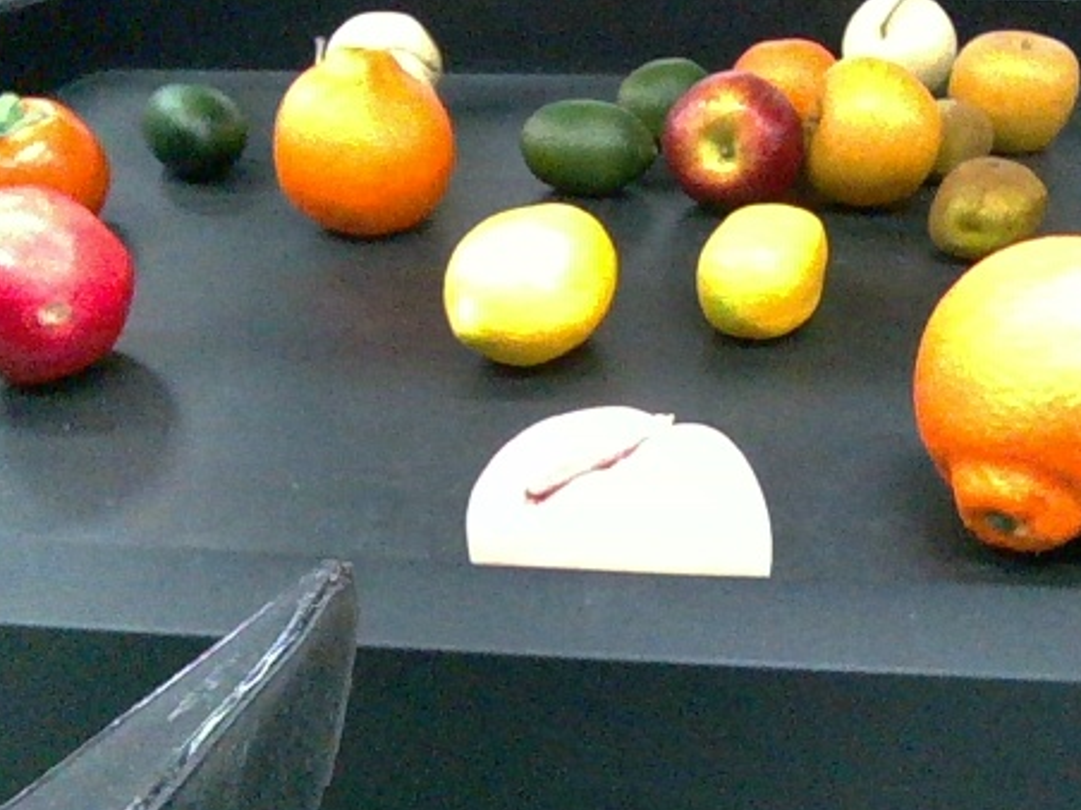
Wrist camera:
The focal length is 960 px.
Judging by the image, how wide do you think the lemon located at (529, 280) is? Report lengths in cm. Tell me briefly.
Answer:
The lemon located at (529, 280): about 7.6 cm.
